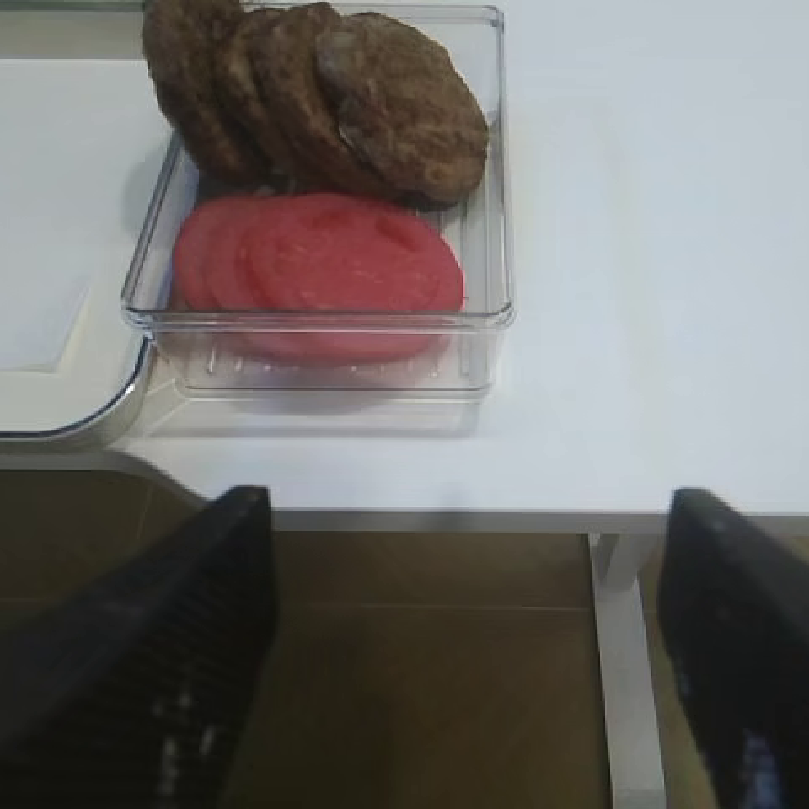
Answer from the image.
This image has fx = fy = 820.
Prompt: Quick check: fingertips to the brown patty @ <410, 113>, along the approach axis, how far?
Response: 0.265 m

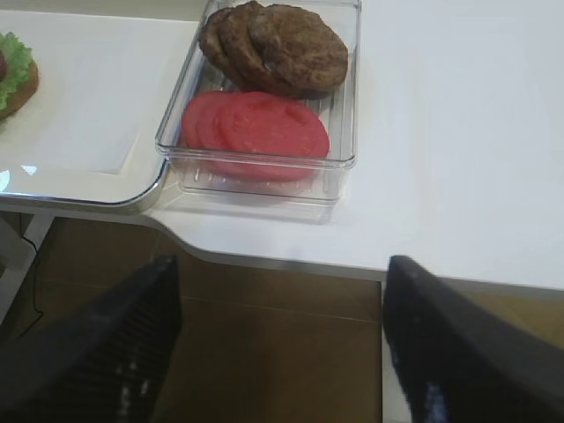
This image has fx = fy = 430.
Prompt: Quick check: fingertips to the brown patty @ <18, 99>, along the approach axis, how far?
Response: 0.263 m

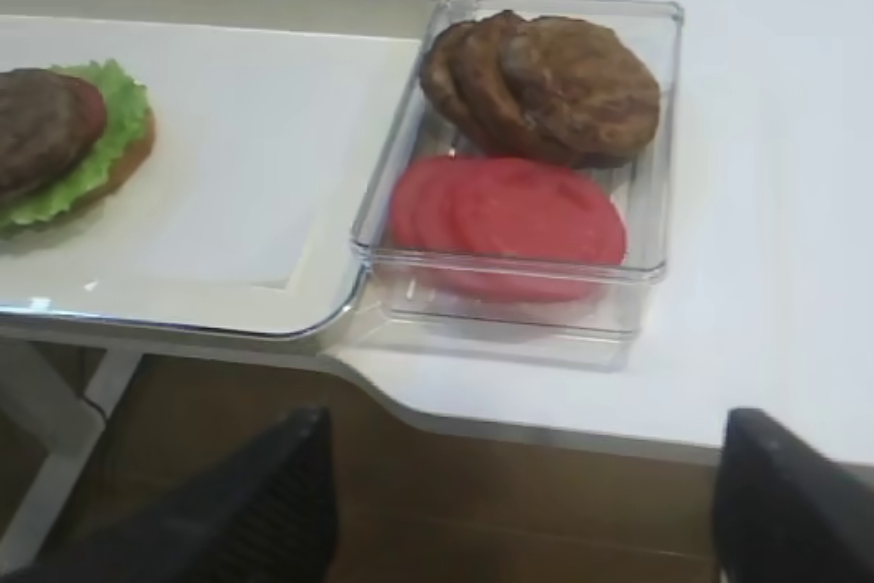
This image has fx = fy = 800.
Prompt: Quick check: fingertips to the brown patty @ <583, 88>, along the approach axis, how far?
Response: 0.300 m

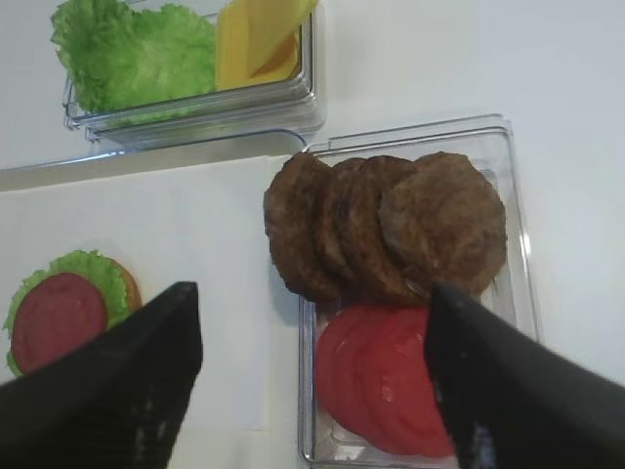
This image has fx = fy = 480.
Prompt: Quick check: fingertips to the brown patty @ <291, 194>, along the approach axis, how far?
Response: 0.160 m

